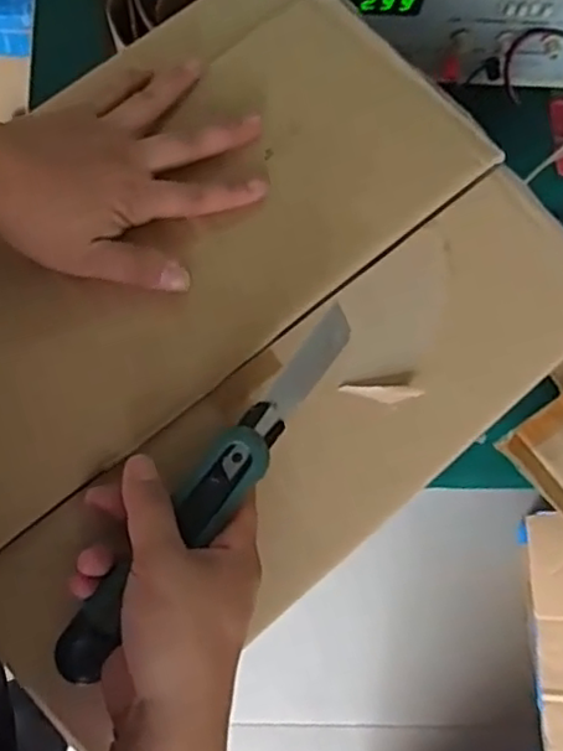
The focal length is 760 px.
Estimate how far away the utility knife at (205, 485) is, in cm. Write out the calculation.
Edge pixels: (350, 325), (62, 675)
True size across the line of sight ≈ 22.9 cm
Apparent size = √((350 - 62)² + (675 - 325)²) = 453 px
Depth = focal length × true size / apparent size = 760 × 22.9 / 453 = 38.4 cm
